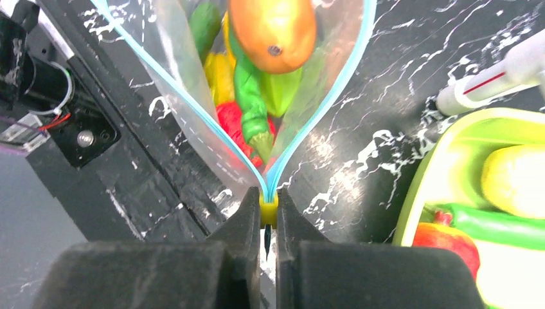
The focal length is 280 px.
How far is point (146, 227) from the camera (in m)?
0.335
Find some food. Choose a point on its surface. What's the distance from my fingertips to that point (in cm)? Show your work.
Where the fingertips would meet: at (269, 193), depth ≈ 14.9 cm
Food: at (513, 168), depth ≈ 26.6 cm
Forward = object depth - fingertip depth = 26.6 - 14.9 = 11.7 cm
Right of the fingertips ≈ 23.5 cm
Down from the fingertips ≈ -0.8 cm
Distance = sqrt(forward^2 + right^2 + down^2) = sqrt(11.7^2 + 23.5^2 + (-0.8)^2) = 26.3 cm
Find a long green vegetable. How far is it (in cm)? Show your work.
Position in the image: (500, 228)
Edges: (489, 241), (495, 212)
Size in the image = sqrt((495 - 489)^2 + (241 - 212)^2) = 30 px
Real size ≈ 3.2 cm
Depth = focal length * real size / size in the image = 280 * 3.2 / 30 = 29.9 cm
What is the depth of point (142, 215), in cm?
33.6
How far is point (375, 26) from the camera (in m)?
0.341
